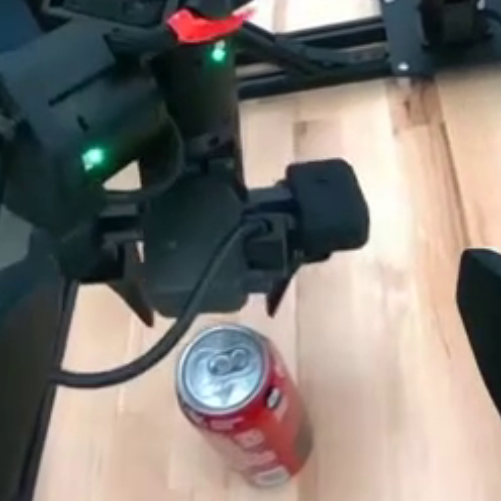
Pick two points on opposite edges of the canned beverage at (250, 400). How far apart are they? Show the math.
Physical span ≈ 5.6 cm
Opposite edges: (209, 438), (284, 370)
Apparent span = √((284 − 209)² + (438 − 370)²) = 101 px
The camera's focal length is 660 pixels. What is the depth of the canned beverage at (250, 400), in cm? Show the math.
Distance = focal length × physical span ÷ apparent span = 660 × 5.6 ÷ 101 = 36.6 cm
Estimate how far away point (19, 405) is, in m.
0.088
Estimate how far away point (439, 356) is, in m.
0.458
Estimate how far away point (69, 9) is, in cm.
28.9
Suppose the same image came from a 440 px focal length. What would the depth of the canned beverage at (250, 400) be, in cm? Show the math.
Distance = focal length × physical span ÷ apparent span = 440 × 5.6 ÷ 101 = 24.4 cm
